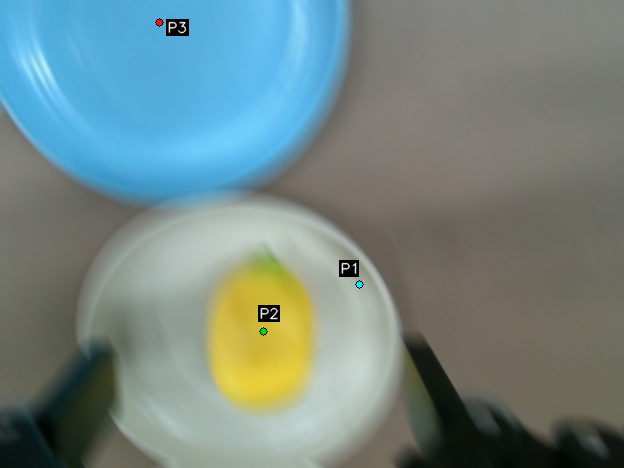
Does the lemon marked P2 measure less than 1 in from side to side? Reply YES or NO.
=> NO
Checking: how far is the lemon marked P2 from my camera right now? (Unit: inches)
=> 10.0 in
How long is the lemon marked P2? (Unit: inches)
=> 3.2 in
